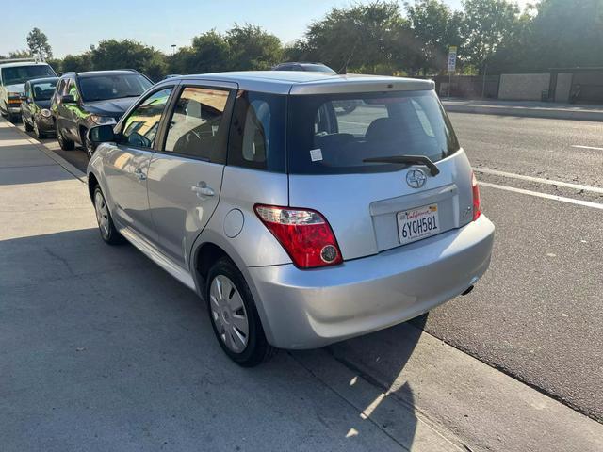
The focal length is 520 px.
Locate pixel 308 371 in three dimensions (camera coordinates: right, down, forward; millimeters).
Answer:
(43, 890, 3148)

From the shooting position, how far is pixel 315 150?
2746 mm

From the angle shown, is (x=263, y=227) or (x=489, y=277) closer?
(x=263, y=227)

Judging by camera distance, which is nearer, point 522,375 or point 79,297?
point 522,375

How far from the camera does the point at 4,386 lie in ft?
9.85

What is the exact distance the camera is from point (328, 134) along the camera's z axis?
2.88m

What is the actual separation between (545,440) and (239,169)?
2.10 metres

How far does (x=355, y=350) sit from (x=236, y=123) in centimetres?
163

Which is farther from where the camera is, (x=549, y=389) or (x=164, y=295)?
(x=164, y=295)

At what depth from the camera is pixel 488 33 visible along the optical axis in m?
46.6

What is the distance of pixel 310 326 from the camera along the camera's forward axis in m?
2.65

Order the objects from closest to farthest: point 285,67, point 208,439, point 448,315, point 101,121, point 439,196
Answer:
point 208,439
point 439,196
point 448,315
point 101,121
point 285,67

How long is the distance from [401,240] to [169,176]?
1734mm

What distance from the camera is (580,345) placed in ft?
10.9

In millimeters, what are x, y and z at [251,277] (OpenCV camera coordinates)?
(-271, 276, 2766)

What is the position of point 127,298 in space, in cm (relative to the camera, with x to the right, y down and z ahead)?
(-140, 58, 414)

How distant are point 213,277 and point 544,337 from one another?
7.22ft

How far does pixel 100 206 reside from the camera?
17.6 feet

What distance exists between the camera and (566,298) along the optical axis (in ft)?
12.9

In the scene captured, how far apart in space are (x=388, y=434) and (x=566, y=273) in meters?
2.63

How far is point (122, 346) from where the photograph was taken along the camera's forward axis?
3420 mm

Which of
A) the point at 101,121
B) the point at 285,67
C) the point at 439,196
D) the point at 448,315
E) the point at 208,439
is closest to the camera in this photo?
the point at 208,439

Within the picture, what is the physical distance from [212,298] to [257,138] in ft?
3.57
